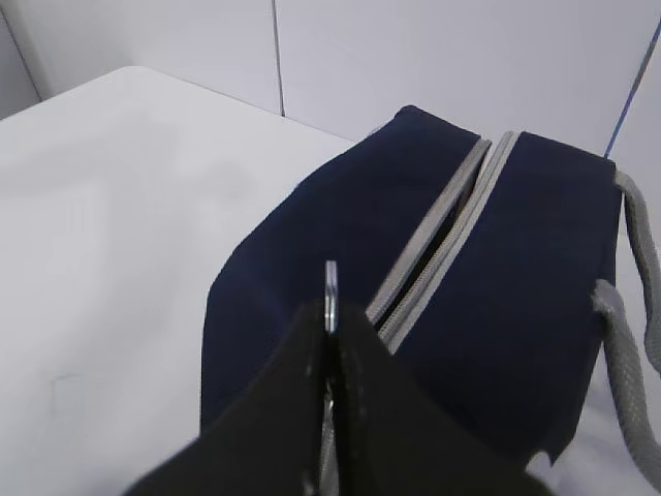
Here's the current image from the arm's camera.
**Along the viewing direction, how far away is the spot at pixel x=607, y=85?**
453 mm

**What's the z-distance of the spot at pixel x=74, y=189 from the camera?**
601 mm

**What's the distance from my viewpoint to the spot at pixel x=543, y=79?**
484 mm

